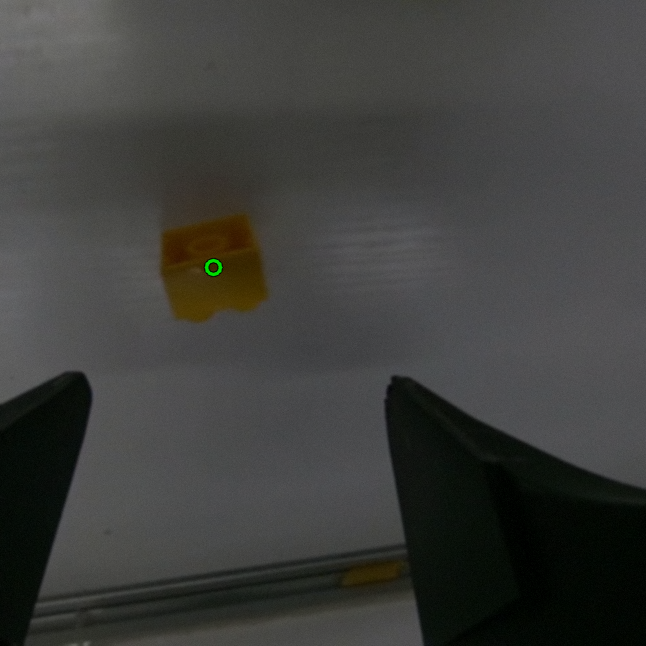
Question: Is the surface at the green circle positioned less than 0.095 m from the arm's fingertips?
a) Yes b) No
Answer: a

